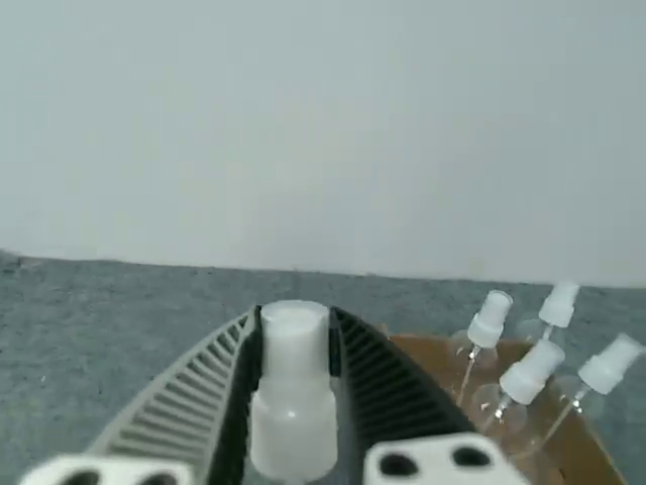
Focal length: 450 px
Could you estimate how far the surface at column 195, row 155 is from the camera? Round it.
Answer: 0.45 meters
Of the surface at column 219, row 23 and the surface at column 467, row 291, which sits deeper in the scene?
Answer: The surface at column 467, row 291
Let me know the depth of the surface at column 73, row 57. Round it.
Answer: 0.38 meters
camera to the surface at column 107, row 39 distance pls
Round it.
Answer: 0.38 meters
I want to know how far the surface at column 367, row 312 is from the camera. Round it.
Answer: 0.50 meters
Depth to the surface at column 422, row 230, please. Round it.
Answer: 0.53 meters
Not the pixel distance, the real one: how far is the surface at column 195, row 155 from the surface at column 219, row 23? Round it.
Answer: 0.12 meters
